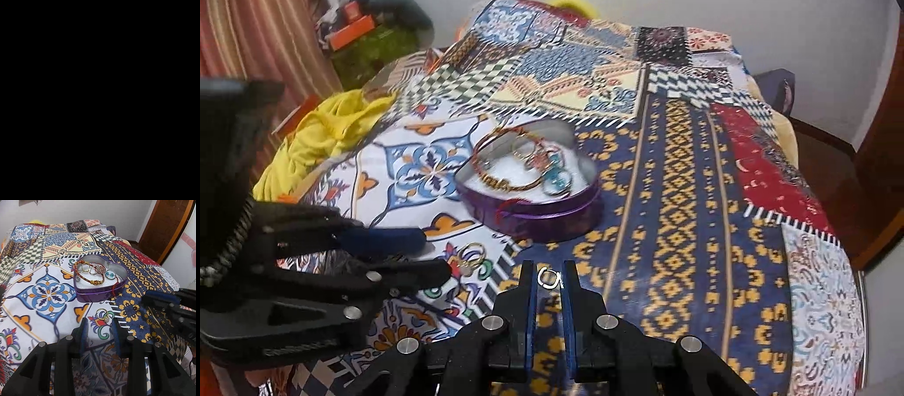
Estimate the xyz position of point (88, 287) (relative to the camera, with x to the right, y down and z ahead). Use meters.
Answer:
(-0.014, -0.015, 0.136)

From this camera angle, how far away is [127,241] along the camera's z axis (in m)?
0.480

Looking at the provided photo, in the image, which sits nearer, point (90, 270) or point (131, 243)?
point (90, 270)

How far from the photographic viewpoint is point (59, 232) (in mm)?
400

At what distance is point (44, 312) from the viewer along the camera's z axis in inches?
4.52

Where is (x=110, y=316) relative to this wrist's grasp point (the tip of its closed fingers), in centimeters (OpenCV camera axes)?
(1.7, -0.4, 1.4)

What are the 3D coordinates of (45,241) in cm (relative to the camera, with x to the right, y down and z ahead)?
(-17.5, -18.5, 22.6)

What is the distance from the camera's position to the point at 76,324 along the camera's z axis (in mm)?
118

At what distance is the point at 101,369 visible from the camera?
3.35 inches

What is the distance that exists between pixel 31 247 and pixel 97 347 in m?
0.324

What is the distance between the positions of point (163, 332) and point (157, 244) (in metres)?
1.910

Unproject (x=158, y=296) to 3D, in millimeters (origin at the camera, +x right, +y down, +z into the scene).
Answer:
(86, -2, 112)

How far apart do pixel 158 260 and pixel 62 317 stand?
1.276 metres

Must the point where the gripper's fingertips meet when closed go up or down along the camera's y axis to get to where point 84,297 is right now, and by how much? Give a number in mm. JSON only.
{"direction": "up", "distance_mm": 35}

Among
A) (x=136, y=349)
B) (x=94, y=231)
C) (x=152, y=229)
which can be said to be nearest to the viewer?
(x=136, y=349)

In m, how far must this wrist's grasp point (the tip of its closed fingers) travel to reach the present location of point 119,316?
0.036

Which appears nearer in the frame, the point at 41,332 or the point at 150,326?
the point at 41,332

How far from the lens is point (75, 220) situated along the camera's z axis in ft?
3.151

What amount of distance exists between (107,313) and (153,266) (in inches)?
8.79

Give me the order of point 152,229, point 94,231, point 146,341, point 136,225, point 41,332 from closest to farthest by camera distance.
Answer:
point 41,332 → point 146,341 → point 94,231 → point 152,229 → point 136,225

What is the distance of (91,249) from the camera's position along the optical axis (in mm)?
246

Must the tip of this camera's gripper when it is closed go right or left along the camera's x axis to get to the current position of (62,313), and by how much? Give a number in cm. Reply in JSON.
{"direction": "left", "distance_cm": 5.3}

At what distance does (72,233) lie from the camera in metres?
0.271

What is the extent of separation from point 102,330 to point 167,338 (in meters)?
0.123

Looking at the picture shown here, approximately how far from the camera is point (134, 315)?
149mm

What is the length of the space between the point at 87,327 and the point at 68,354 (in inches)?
2.12

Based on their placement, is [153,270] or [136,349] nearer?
[136,349]
